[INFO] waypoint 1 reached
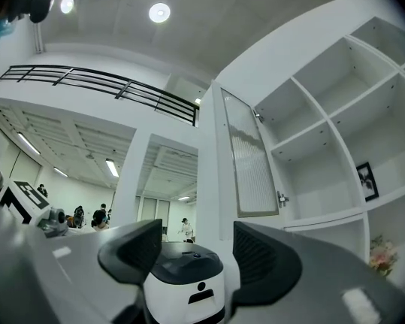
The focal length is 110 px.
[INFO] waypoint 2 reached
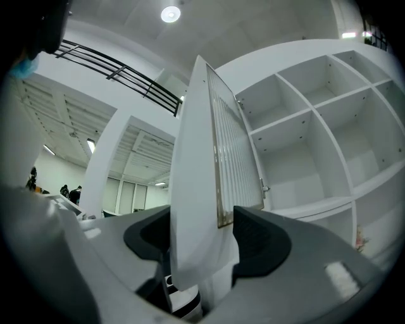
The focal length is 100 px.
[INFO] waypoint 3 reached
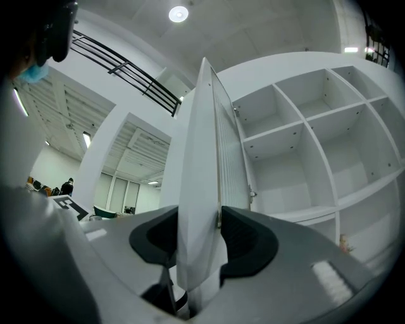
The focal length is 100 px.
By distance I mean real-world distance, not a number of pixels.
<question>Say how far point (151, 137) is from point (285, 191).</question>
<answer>approximately 2.04 m</answer>
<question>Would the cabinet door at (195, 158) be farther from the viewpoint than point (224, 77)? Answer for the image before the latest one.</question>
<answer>nope</answer>
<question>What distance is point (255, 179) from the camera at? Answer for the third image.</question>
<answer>approximately 0.49 m</answer>
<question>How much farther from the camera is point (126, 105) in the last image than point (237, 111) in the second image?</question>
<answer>0.64 m</answer>
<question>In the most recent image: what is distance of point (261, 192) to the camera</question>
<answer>approximately 0.45 m</answer>
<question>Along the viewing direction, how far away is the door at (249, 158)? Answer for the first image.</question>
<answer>approximately 0.36 m</answer>
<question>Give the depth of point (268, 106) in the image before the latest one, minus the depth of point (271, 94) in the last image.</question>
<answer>0.09 m</answer>
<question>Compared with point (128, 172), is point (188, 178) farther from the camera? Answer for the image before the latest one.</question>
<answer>nope</answer>
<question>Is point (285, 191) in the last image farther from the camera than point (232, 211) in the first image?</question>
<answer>yep</answer>
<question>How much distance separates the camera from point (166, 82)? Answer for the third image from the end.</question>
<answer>approximately 2.60 m</answer>
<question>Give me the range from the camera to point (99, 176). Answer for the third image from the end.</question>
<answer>approximately 3.62 m</answer>
